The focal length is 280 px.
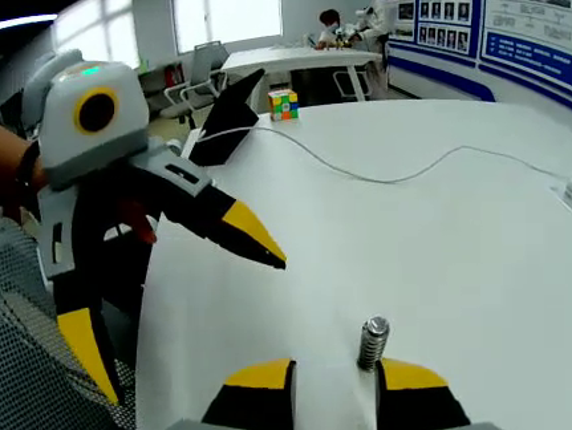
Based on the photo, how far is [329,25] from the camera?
99.25 inches

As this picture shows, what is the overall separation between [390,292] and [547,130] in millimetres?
784

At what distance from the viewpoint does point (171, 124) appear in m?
3.439

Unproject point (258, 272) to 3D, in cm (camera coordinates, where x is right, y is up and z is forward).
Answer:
(-2.7, -5.3, 25.6)

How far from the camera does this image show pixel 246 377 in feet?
0.291

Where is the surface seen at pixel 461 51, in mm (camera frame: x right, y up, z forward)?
(1730, 1787, 2142)

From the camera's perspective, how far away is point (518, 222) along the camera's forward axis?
0.837 ft

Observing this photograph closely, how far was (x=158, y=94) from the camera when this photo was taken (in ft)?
12.122

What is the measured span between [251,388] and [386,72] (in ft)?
9.240

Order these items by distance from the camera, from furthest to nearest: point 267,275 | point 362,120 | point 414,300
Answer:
point 362,120
point 267,275
point 414,300

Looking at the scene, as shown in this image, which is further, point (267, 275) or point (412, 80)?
point (412, 80)

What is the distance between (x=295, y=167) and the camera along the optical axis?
40.9 cm

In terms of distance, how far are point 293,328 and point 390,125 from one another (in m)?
0.462

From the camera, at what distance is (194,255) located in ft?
0.941

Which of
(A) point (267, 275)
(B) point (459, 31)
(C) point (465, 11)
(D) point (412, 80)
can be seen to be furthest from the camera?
(D) point (412, 80)

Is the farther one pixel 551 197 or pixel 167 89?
pixel 167 89

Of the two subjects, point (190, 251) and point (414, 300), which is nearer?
point (414, 300)

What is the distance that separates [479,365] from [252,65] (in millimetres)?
2006

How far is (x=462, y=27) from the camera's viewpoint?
1969mm

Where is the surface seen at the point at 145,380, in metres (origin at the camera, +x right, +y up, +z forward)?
(-0.121, -0.128, 0.178)

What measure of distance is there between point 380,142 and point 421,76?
3434mm

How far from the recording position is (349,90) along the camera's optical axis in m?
2.188

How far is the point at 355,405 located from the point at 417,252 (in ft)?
0.515
